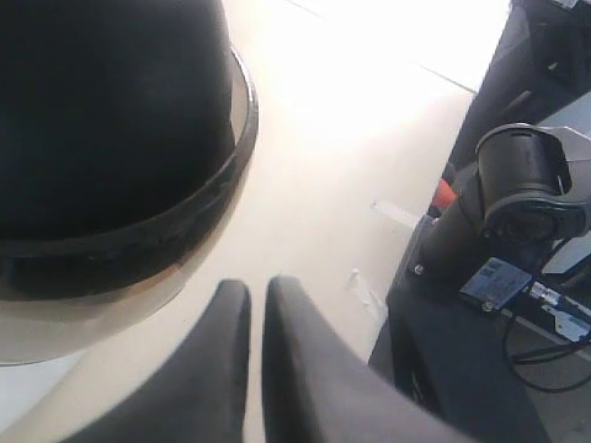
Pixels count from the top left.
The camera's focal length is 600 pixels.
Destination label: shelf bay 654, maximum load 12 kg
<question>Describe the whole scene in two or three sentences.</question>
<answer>A large, black, rounded object with a wide rim sits at the upper left on a pale cream surface. On the right is dark mechanical equipment with a shiny cylindrical part, a cable and a small spot of red. Two blurry dark gripper fingers reach in from the bottom edge.</answer>
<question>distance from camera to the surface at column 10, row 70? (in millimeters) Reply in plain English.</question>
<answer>Roughly 181 millimeters from the viewpoint.</answer>
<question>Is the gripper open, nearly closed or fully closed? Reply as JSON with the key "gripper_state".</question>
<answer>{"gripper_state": "nearly closed"}</answer>
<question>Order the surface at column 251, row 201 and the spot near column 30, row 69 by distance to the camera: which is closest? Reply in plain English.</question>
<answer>The spot near column 30, row 69 is nearer the lens.</answer>
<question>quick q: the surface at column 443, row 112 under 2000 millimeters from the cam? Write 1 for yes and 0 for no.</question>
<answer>1</answer>
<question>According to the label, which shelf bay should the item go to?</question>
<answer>The item should go to shelf bay 654.</answer>
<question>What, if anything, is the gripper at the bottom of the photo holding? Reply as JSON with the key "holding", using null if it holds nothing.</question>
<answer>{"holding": null}</answer>
